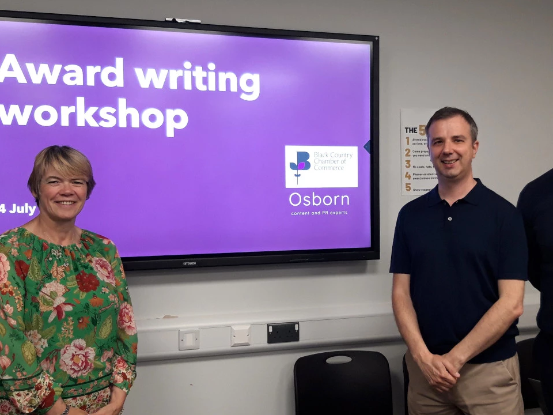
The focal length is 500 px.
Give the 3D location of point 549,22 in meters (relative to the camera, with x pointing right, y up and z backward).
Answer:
(1.54, 1.04, -2.72)

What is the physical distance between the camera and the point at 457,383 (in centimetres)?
167

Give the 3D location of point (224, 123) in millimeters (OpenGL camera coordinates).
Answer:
(-242, 393, -2354)

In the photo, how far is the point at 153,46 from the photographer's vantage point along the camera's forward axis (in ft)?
7.48

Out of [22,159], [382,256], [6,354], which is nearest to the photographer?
[6,354]

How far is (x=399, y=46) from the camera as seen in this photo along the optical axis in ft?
8.42

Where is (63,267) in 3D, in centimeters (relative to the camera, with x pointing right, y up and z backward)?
(-67, -19, -161)

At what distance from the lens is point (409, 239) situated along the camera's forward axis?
1.81 meters

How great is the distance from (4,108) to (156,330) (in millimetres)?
1147

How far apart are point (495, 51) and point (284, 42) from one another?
1.19 m

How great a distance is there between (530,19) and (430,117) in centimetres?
84

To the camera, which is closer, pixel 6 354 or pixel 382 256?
pixel 6 354

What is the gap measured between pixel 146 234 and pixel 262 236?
0.53m

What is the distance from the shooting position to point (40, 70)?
7.17 feet

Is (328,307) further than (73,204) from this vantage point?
Yes

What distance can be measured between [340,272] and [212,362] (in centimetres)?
76

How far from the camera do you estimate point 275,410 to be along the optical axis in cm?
247

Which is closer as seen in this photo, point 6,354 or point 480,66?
point 6,354

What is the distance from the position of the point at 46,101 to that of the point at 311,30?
4.17 feet

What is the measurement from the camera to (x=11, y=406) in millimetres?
1541

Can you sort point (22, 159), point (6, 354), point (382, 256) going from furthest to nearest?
1. point (382, 256)
2. point (22, 159)
3. point (6, 354)

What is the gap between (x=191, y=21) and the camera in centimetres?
228

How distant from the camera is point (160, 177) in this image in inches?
90.5
